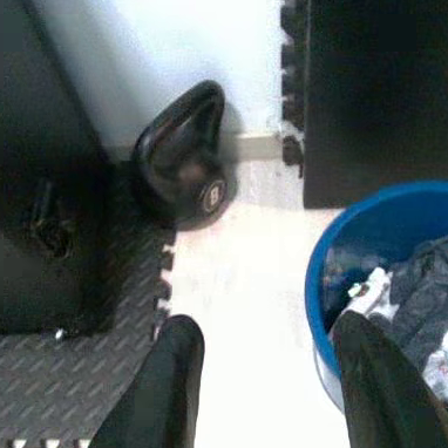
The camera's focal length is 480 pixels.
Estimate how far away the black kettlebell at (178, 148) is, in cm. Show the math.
Physical span ≈ 23.2 cm
Endpoints: (177, 98), (180, 225)
Span in the image = √((180 − 177)² + (225 − 98)²) = 127 px
Distance from the camera = focal length × physical span / span in the image = 480 × 23.2 / 127 = 87.7 cm
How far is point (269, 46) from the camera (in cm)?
78.3
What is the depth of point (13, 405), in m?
0.752
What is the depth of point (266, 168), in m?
0.941
